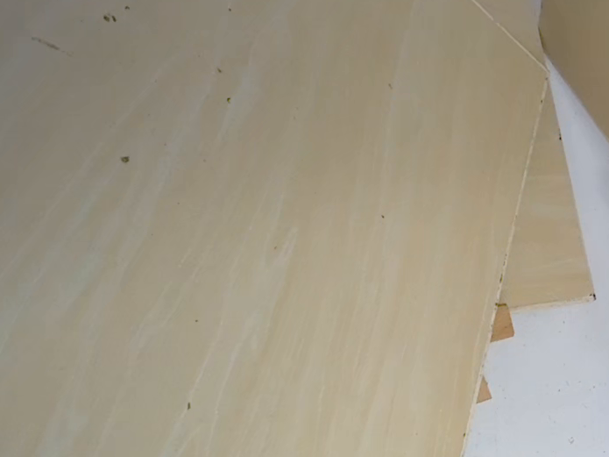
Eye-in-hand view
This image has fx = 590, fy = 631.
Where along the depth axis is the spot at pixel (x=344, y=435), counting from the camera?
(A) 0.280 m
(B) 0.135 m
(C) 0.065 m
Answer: (A)
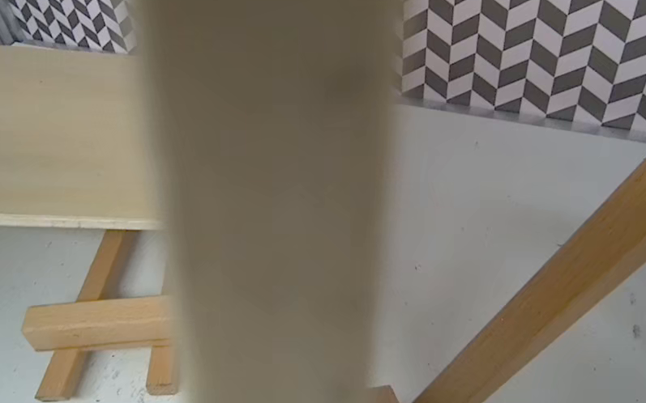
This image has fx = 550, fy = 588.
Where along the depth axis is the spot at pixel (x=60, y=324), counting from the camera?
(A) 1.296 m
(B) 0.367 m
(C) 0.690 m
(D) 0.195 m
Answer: (B)
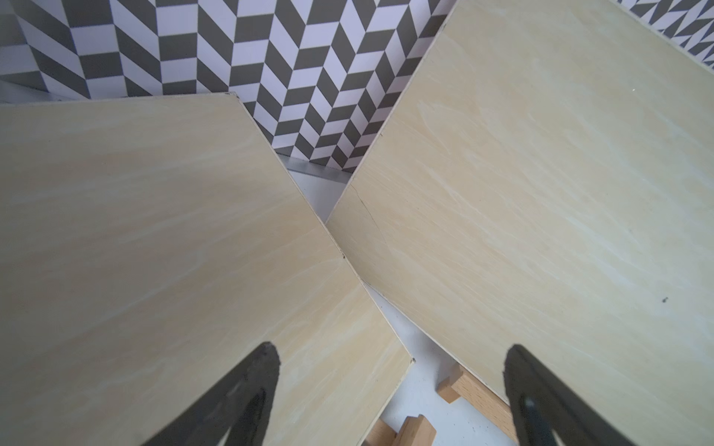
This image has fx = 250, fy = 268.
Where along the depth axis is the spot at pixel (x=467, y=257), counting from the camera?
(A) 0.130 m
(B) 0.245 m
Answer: (B)
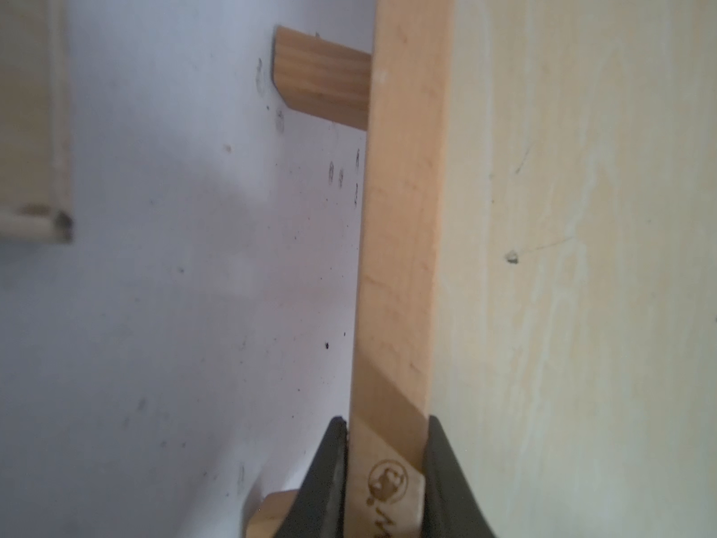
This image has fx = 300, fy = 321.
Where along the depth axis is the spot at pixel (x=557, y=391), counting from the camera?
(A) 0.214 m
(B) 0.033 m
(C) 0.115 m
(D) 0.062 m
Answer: (C)
